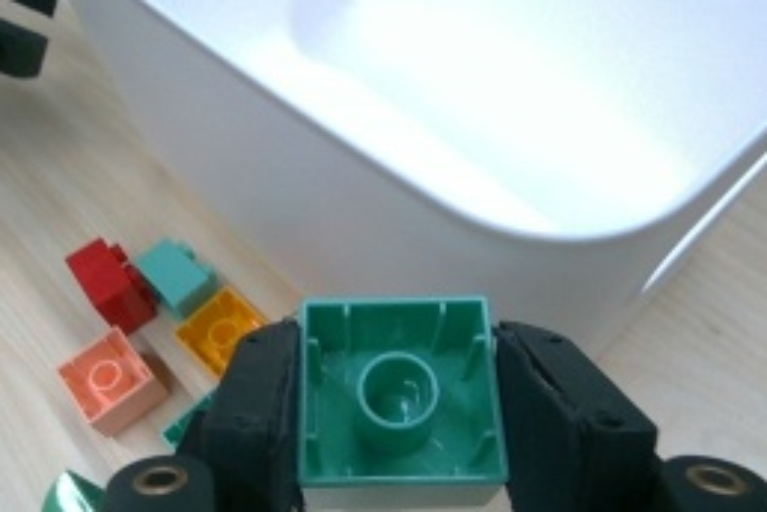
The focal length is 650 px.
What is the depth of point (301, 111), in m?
0.15
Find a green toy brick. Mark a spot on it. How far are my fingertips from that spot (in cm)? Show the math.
Where the fingertips would meet: pixel (391, 367), depth ≈ 11.2 cm
Green toy brick: pixel (399, 439), depth ≈ 9.4 cm
Forward = object depth − fingertip depth = 9.4 − 11.2 = -1.8 cm
Right of the fingertips ≈ 0.0 cm
Down from the fingertips ≈ 0.9 cm
Distance = √(forward² + right² + down²) = √((-1.8)² + 0.0² + 0.9²) = 2.0 cm
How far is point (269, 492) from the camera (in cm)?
7.3
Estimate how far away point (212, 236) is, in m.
0.32
